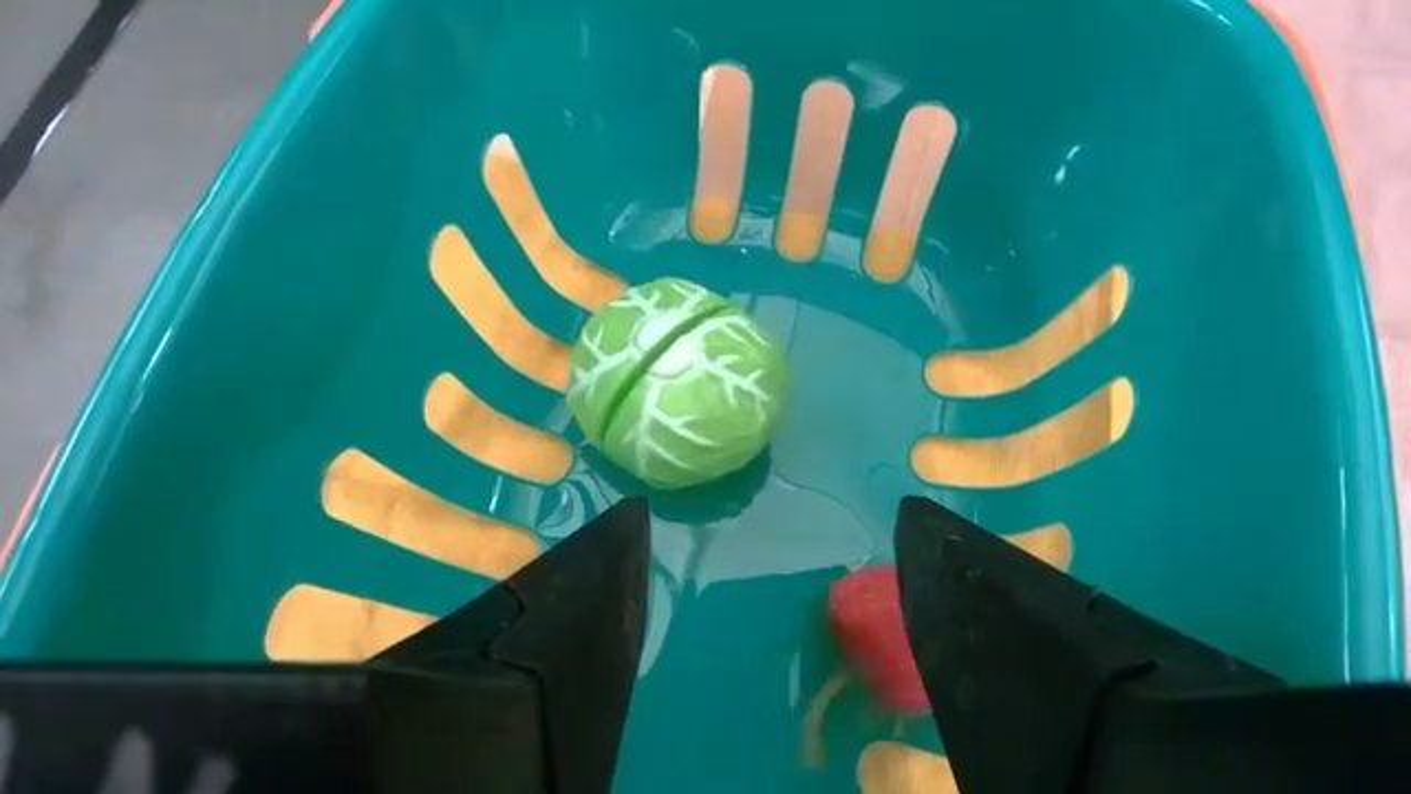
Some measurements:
Not the length, the width: how wide is the green cabbage? 0.047 metres
